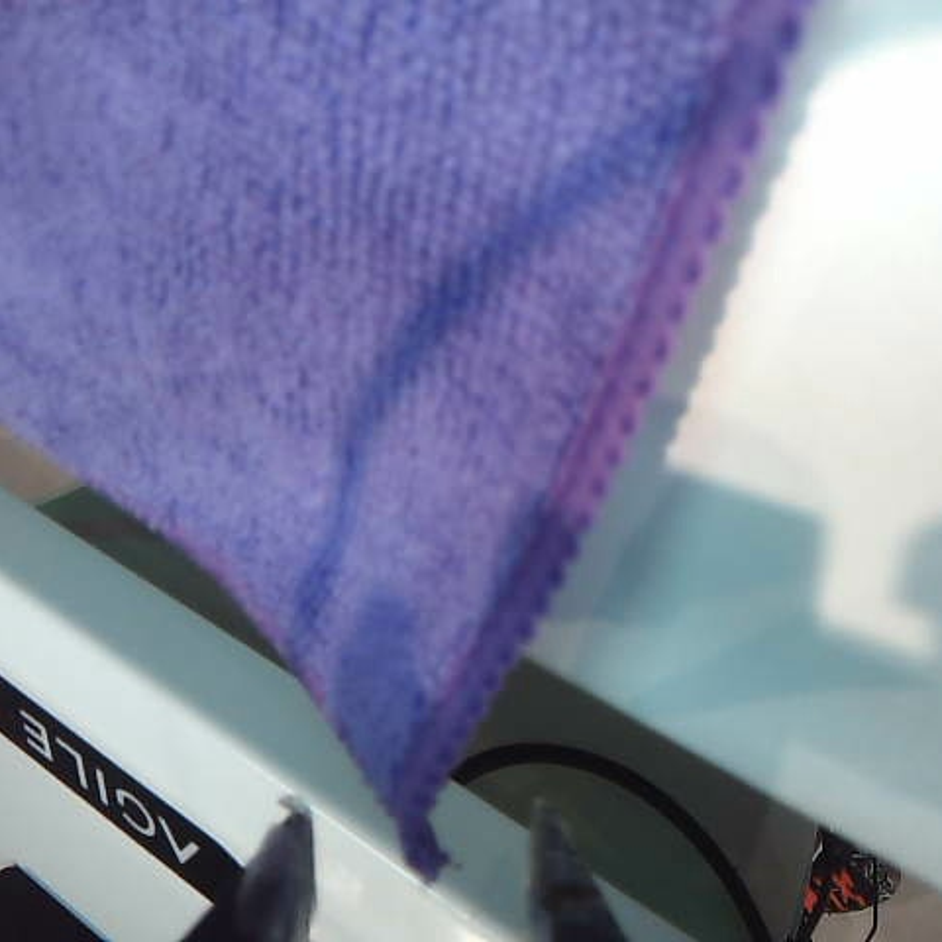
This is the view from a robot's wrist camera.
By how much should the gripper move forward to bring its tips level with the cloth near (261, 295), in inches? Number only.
1.1

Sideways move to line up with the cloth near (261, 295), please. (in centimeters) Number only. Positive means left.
+1.8

